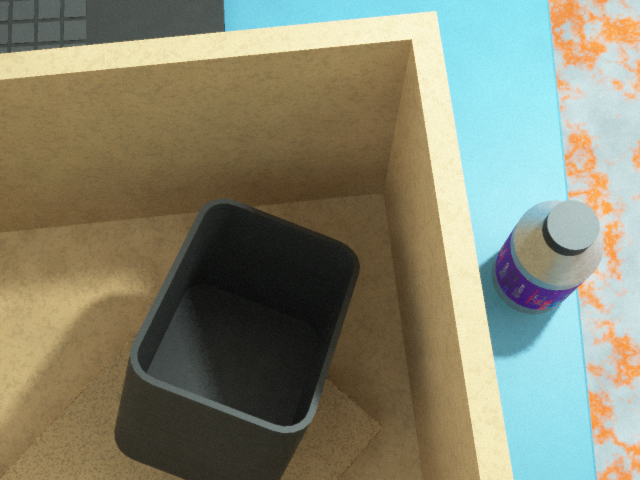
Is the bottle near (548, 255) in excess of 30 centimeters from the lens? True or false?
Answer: true
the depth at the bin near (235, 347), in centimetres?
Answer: 58.3
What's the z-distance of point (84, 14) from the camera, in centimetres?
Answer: 69.0
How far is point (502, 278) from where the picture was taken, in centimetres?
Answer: 61.5
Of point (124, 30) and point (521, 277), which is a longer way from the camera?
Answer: point (124, 30)
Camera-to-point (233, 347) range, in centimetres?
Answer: 58.3
